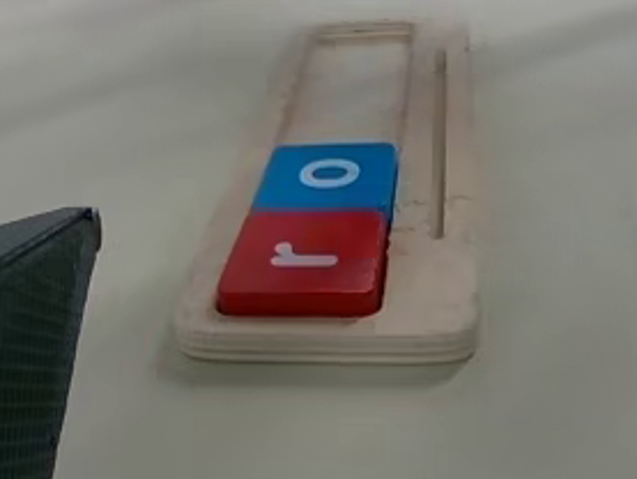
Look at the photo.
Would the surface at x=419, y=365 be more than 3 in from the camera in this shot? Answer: Yes
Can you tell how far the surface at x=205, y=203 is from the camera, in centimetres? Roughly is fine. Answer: 24 cm from the camera.
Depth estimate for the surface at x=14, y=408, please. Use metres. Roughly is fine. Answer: Around 0.08 m.
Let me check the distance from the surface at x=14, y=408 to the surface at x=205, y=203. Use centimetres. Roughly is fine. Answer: Roughly 16 cm.
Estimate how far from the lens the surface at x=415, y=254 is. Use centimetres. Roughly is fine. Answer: Around 20 cm.
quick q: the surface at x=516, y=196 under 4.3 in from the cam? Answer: No
